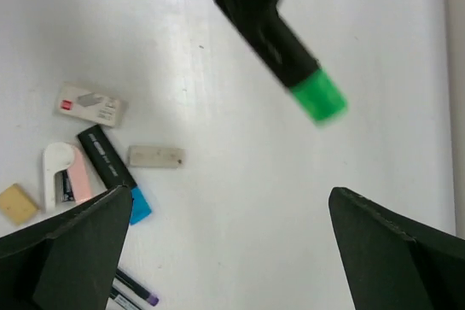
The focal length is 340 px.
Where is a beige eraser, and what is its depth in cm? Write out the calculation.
Location: (14, 202)
Opposite edges: (3, 191), (28, 219)
Apparent size = sqrt((28 - 3)^2 + (219 - 191)^2) = 38 px
Physical size ≈ 3.3 cm
Distance from the camera = focal length * physical size / apparent size = 340 * 3.3 / 38 = 29.5 cm
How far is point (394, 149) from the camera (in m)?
0.481
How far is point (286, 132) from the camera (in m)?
0.414
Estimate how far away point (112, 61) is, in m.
0.336
